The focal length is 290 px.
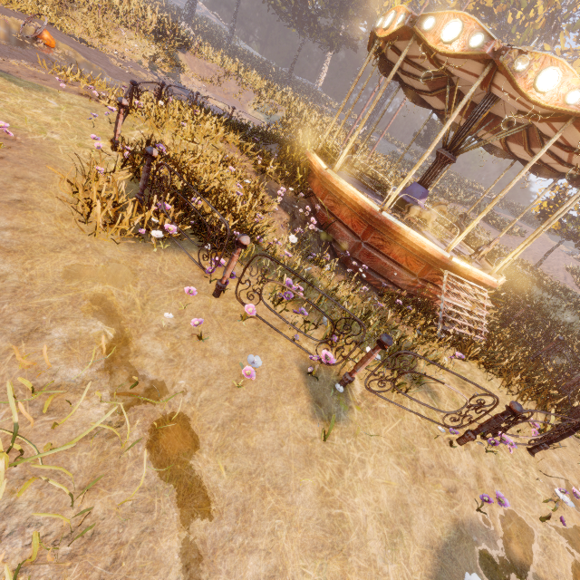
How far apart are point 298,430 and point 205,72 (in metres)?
25.5

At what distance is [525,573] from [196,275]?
5026 millimetres

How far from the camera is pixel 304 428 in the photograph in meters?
3.04

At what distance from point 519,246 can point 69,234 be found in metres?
9.60

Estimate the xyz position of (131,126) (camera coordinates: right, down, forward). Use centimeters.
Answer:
(-349, -361, 640)

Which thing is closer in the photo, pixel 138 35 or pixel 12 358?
pixel 12 358

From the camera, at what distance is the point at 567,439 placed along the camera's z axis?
19.8 ft

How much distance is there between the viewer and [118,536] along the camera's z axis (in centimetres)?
176

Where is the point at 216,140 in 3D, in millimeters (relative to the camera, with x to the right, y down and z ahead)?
(-1922, -3880, 7547)

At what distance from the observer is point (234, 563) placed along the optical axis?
1.97m

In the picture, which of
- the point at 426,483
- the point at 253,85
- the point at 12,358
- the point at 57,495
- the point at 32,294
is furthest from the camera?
the point at 253,85

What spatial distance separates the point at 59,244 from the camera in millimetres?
3193

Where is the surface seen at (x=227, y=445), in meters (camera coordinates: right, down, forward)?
(-0.55, 1.35, 2.51)

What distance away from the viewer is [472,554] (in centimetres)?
292

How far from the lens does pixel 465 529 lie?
308cm

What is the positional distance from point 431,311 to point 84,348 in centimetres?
788

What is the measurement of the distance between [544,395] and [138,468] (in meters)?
8.21

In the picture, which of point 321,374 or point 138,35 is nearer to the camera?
point 321,374

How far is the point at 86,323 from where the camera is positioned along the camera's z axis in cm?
270

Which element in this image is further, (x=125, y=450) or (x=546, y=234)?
(x=546, y=234)

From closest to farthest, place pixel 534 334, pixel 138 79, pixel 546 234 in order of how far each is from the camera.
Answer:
pixel 534 334, pixel 138 79, pixel 546 234

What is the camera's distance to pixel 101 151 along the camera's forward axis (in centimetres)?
521

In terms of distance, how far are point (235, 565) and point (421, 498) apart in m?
2.15
